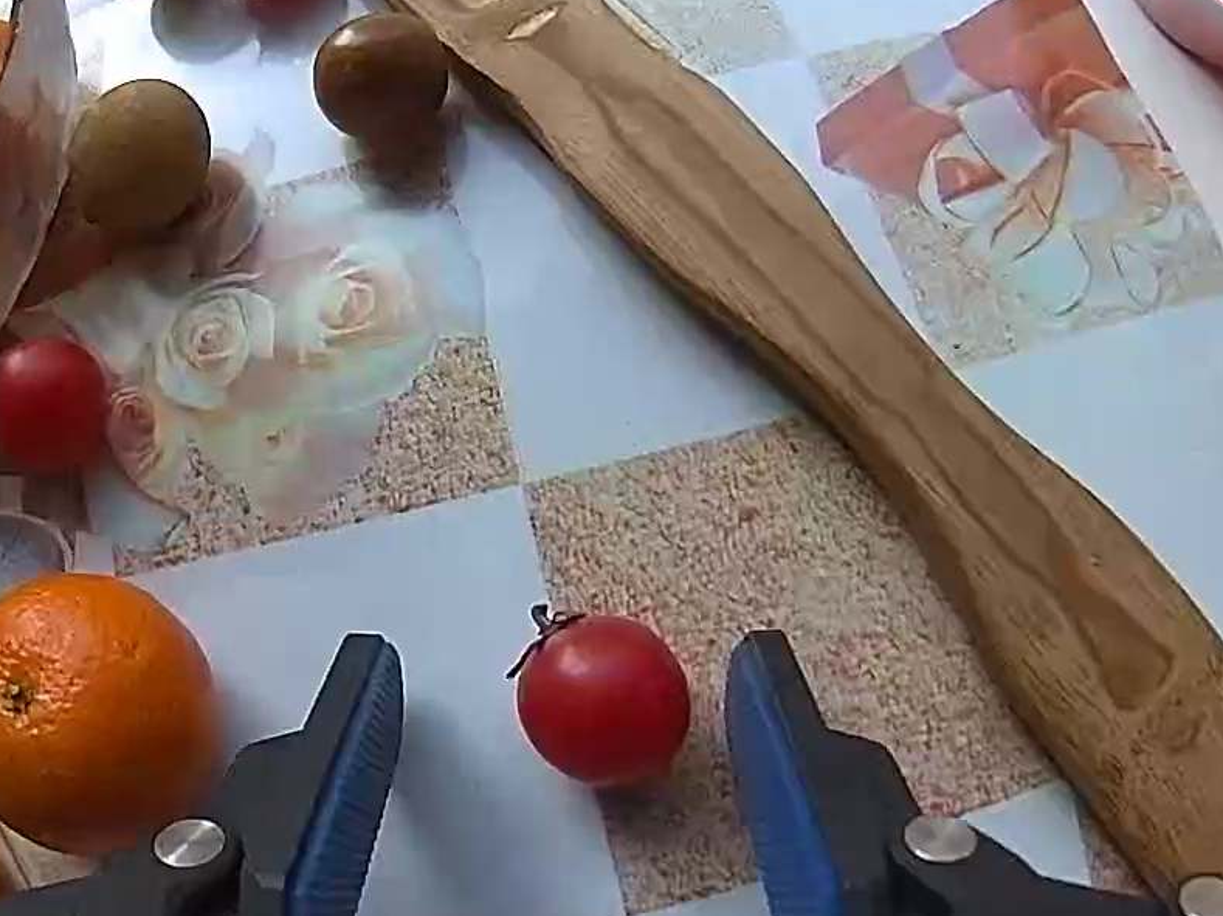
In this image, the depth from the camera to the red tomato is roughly 110 mm.
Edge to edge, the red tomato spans 22 mm.
